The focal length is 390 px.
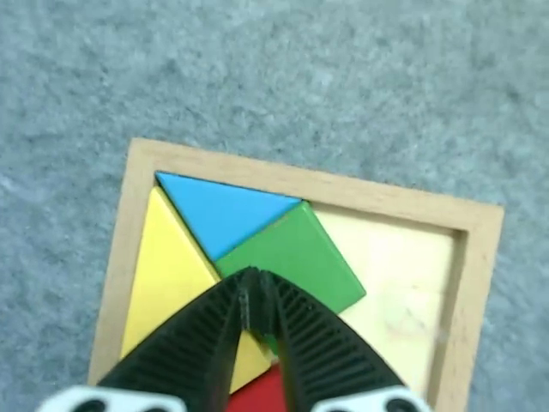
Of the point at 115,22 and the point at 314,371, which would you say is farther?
the point at 115,22

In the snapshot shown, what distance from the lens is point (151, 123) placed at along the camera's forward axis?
5.43 inches

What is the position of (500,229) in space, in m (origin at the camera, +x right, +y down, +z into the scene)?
(0.070, 0.007, 0.126)

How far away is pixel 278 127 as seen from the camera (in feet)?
0.438

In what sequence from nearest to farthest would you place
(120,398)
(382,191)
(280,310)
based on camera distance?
(120,398)
(280,310)
(382,191)

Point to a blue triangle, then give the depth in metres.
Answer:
(224, 213), 0.127 metres

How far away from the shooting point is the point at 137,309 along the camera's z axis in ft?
0.430

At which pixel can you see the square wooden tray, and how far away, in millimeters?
(301, 178), 127 millimeters

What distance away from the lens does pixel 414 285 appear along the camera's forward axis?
0.128 meters

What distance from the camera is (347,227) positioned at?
5.13 inches

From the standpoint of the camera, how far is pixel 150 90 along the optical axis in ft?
0.451

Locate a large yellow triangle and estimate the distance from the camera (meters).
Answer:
(167,266), 0.130 meters

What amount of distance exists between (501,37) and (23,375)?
20.6 cm

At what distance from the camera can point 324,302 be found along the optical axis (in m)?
0.125

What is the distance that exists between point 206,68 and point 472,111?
0.298ft

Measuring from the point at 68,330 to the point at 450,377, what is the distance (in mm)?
134

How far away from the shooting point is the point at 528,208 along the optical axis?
0.128 meters

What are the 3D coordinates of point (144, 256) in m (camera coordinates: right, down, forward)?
(-0.047, 0.017, 0.131)

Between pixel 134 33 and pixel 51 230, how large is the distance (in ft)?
0.253

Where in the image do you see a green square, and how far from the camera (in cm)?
(301, 253), 12.5 cm

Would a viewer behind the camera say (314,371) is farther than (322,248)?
No
